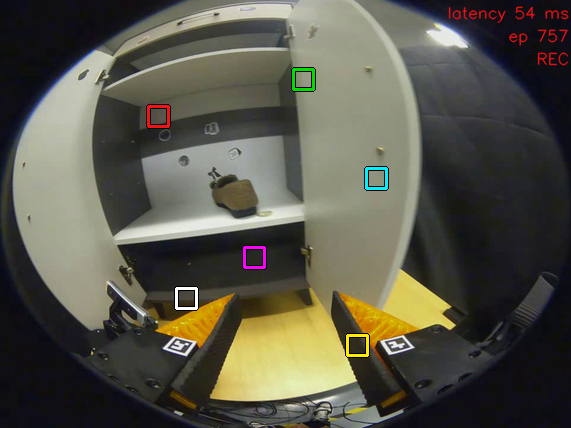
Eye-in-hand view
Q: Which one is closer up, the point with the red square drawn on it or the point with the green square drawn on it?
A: point with the green square drawn on it
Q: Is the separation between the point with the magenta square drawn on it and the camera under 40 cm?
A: nope
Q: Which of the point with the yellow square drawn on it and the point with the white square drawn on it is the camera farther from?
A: point with the white square drawn on it
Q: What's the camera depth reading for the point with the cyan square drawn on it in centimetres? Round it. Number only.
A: 17
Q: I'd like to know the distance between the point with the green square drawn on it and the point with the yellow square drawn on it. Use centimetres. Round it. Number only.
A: 40
